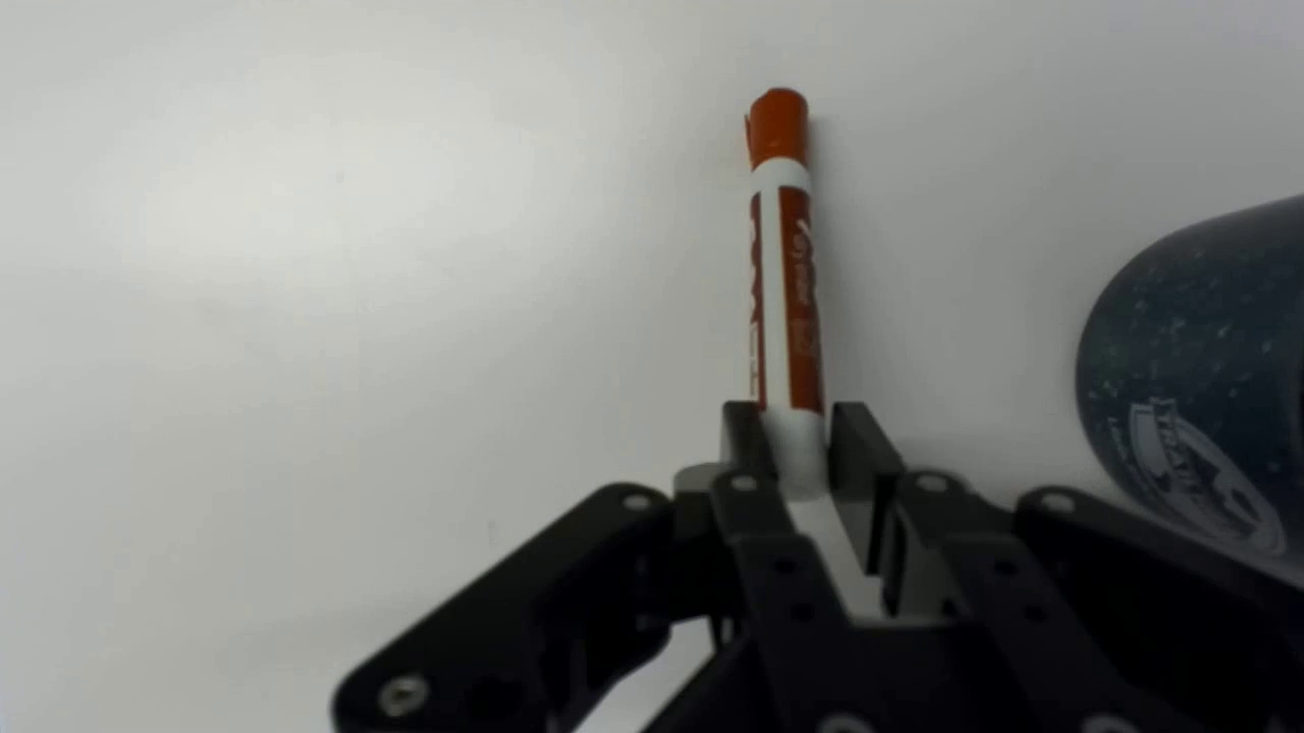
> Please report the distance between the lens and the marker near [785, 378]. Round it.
0.18 metres.
